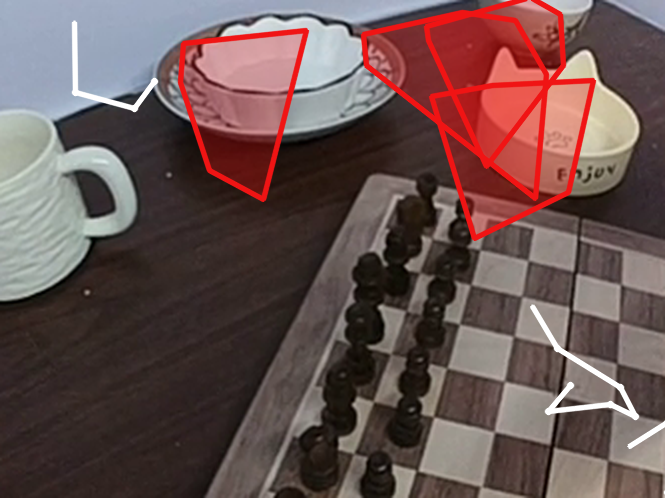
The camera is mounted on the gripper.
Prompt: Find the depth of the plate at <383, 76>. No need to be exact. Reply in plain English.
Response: The plate at <383, 76> sits 53 cm from the camera.

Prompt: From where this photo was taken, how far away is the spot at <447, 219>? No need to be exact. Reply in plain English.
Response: The depth of the spot at <447, 219> is 41 cm.

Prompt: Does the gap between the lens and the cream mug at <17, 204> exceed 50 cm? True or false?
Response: false

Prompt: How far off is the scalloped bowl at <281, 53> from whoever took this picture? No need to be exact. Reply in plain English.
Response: Relative to the camera, the scalloped bowl at <281, 53> sits at a depth of 57 cm.

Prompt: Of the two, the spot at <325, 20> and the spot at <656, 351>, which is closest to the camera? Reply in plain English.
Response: Weighing the spot at <325, 20> against the spot at <656, 351> for camera distance, the nearer is the spot at <656, 351>.

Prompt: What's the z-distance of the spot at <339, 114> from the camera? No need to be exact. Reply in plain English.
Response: The camera is separated from the spot at <339, 114> by 50 cm.

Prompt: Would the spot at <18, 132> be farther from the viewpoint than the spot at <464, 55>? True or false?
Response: false

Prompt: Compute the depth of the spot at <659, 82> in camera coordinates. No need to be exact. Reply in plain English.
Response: The depth of the spot at <659, 82> is 61 cm.

